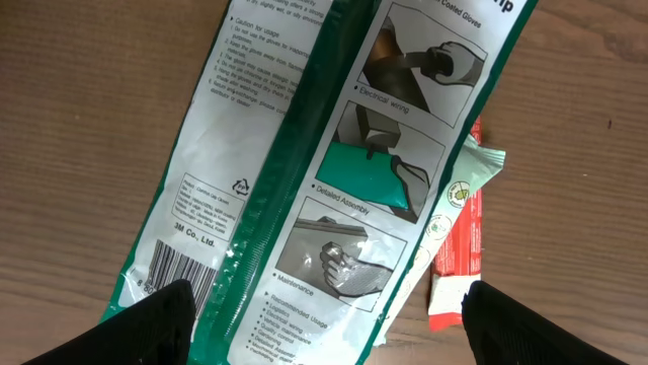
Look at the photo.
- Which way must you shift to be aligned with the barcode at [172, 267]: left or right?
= left
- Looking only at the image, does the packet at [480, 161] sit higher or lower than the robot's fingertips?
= higher
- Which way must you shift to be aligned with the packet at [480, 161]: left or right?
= right
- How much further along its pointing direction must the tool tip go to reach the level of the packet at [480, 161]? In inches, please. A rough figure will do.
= 3
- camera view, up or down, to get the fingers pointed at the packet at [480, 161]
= up
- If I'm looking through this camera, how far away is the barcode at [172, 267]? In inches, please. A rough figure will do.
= 7
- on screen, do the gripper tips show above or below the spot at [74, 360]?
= above
